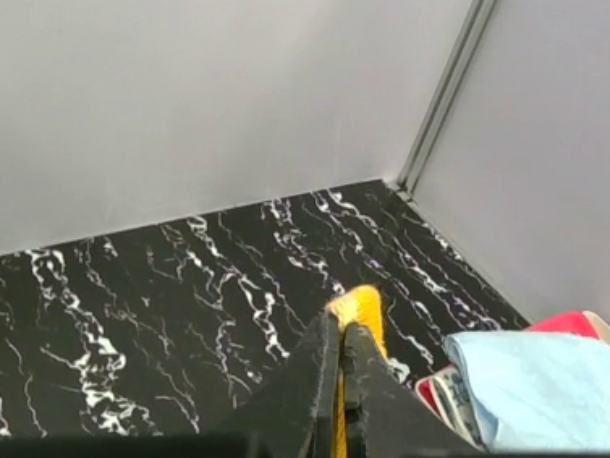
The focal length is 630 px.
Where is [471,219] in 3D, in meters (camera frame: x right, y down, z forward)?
(0.293, -0.017, 1.092)

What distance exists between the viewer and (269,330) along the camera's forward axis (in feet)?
2.65

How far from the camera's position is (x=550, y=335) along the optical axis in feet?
2.61

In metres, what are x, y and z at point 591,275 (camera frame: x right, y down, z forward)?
(0.435, 0.071, 0.926)

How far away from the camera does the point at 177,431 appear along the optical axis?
672 millimetres

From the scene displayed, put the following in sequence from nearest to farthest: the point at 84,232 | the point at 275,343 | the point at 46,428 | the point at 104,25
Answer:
the point at 46,428, the point at 104,25, the point at 275,343, the point at 84,232

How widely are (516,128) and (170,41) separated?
550 millimetres

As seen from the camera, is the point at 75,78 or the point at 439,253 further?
the point at 439,253

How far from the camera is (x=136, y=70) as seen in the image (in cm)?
73.8

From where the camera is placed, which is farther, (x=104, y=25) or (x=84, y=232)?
(x=84, y=232)

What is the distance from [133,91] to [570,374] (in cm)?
62.9

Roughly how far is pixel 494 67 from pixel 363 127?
0.23m

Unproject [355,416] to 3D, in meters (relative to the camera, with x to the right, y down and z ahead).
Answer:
(0.007, 0.026, 0.086)

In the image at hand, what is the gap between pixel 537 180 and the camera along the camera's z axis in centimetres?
97.0

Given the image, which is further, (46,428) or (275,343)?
(275,343)

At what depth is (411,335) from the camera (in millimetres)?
863

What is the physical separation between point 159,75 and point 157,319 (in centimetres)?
29.2

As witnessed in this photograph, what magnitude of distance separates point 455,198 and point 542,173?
0.601 feet

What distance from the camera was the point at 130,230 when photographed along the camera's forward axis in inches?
35.01

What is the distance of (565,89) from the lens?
0.90m

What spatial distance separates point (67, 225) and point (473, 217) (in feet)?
2.14

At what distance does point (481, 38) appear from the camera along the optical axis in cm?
100.2

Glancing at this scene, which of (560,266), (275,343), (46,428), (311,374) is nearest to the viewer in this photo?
(311,374)
